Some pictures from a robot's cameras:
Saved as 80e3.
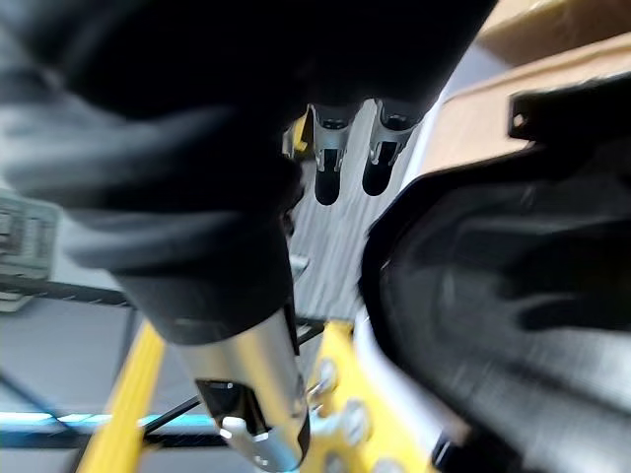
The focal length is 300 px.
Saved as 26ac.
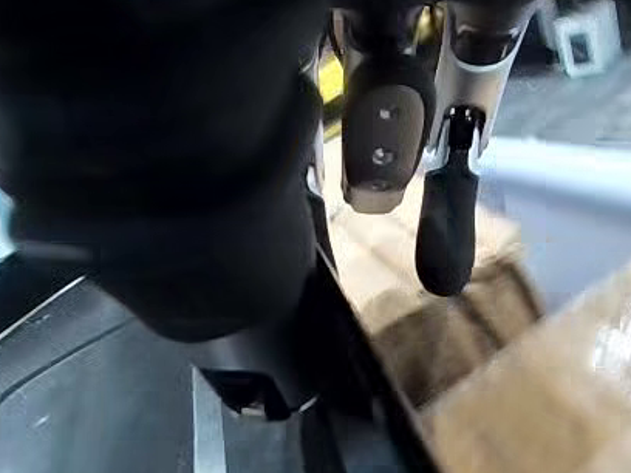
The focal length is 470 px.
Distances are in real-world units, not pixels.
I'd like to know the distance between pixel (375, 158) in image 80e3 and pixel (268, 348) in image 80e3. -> Around 0.117 m, point to point.
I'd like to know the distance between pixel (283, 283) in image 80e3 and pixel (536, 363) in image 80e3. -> I'd say 0.183 m.
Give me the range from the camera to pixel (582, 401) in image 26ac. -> It's about 0.105 m away.
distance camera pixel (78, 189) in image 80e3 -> Approximately 0.051 m.
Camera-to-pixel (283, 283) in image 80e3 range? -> Pixel (283, 283) in image 80e3 sits about 0.077 m away.
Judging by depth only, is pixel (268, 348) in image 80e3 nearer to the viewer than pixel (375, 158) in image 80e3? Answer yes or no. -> yes
